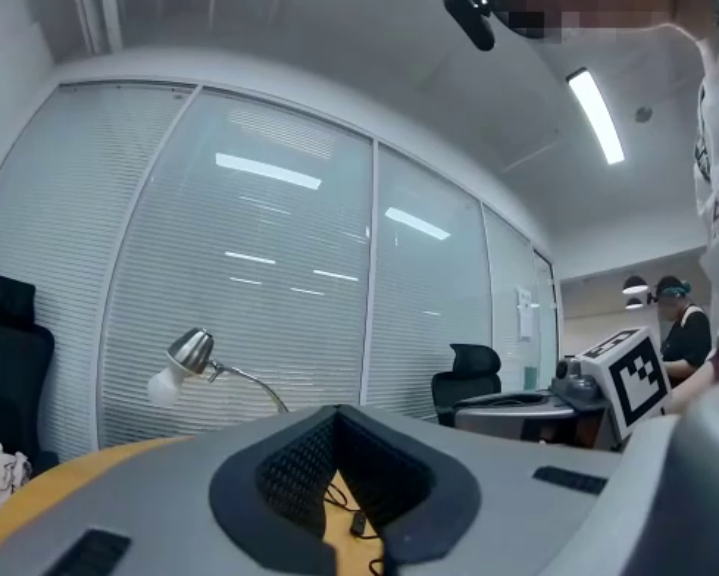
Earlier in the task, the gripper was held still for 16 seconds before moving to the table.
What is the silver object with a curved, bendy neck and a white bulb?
A desk lamp
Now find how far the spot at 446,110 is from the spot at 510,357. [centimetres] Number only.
237
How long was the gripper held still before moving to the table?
It was held still for 16 seconds.
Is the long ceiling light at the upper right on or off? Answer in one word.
On
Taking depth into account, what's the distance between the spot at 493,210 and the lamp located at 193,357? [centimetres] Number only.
235
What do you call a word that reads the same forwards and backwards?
A palindrome
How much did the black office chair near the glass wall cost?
The photo doesn't show what the chair cost, so I can't tell.
